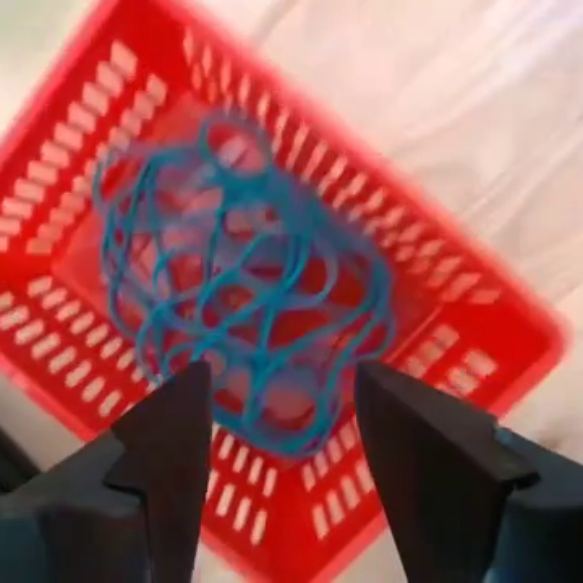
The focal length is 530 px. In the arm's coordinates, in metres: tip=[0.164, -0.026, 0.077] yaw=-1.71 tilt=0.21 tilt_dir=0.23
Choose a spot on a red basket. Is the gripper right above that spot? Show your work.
Red basket: pixel (153, 59)
Where the gripper would land: (277, 315)
Error right in the image ≈ -0.040 m
Error up in the image ≈ 0.083 m
Image right, in the arm's axes = (cos(yaw), sin(yaw)) = (cos(-1.71), sin(-1.71)) = (-0.139, -0.990)
Image up, in the arm's axes = (-sin(yaw), cos(yaw)) = (0.990, -0.139)
Move = error right × image right + error up × image up = -0.040 × (-0.139, -0.990) + 0.083 × (0.990, -0.139) = (0.088, 0.028) m
Target = tip + move = (0.164, -0.026) + (0.088, 0.028) = (0.252, 0.002) m
Length of the move = √(0.088² + 0.028²) = 0.092 m
Lined up (within 0.02 m)? 0.092 ≥ 0.02, so no
